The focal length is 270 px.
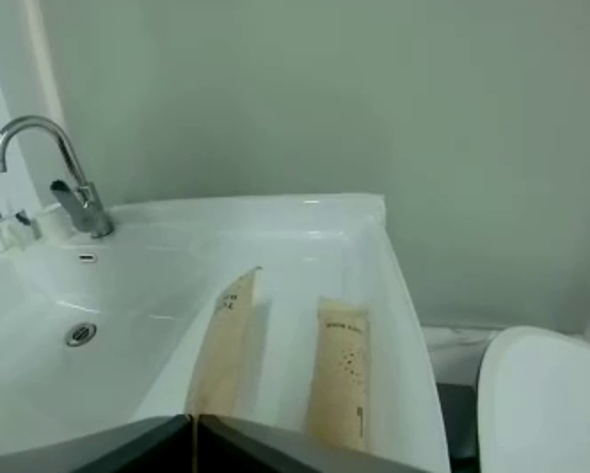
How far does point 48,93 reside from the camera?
51.0 cm

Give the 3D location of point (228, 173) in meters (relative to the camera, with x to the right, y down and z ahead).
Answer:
(-0.148, -0.150, 0.617)

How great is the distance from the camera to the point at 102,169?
626 millimetres

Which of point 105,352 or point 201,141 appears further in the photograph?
point 201,141

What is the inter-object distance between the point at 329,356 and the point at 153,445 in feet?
0.567

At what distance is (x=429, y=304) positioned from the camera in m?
0.715

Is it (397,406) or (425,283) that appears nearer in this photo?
(397,406)

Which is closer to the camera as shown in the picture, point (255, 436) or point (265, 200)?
point (255, 436)

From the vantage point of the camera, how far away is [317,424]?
0.513 feet

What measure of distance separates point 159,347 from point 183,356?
0.613 ft

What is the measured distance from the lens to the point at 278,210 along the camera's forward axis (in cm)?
44.2

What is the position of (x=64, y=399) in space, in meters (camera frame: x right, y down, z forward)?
(-0.331, 0.241, 0.250)

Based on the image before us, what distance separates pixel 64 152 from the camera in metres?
0.361

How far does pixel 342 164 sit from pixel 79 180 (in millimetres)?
529

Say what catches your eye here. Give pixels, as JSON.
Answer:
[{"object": "sachet", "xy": [226, 344]}]

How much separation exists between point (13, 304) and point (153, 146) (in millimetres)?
540

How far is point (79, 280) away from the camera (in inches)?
16.35

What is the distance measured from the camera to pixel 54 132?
33.6 cm
